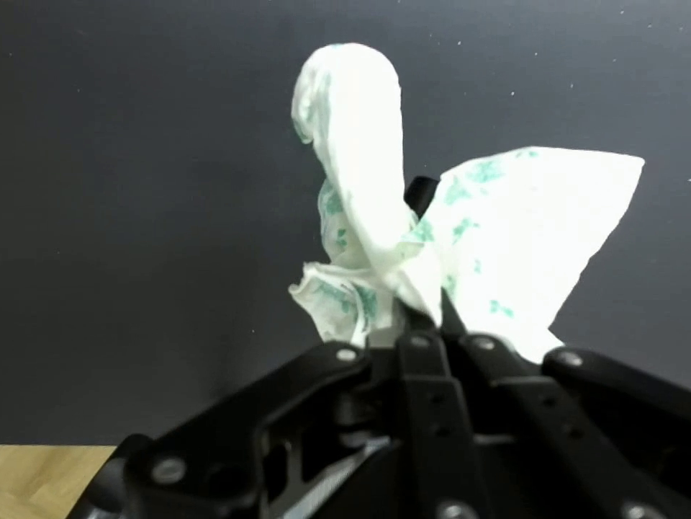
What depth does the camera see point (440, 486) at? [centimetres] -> 7.4 cm.
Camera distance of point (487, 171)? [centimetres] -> 17.0 cm.
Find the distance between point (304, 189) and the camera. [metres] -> 0.416 m.
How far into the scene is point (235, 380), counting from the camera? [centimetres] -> 47.5 cm.
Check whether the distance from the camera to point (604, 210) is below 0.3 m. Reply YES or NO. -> YES.
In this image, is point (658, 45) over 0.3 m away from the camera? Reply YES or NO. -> YES.
